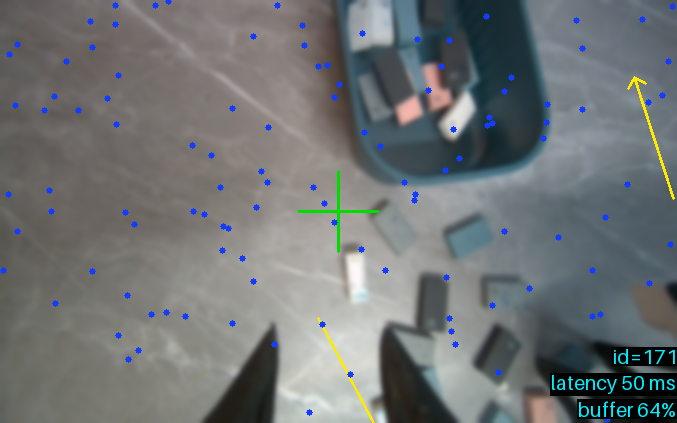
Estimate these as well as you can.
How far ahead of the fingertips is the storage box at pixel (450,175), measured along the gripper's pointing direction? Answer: 10.9 cm
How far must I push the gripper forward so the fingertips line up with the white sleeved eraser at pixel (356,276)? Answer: 10.6 cm
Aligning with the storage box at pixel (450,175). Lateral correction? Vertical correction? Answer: Right by 9.1 cm, up by 2.7 cm
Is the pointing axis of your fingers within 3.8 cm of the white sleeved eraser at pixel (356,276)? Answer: No
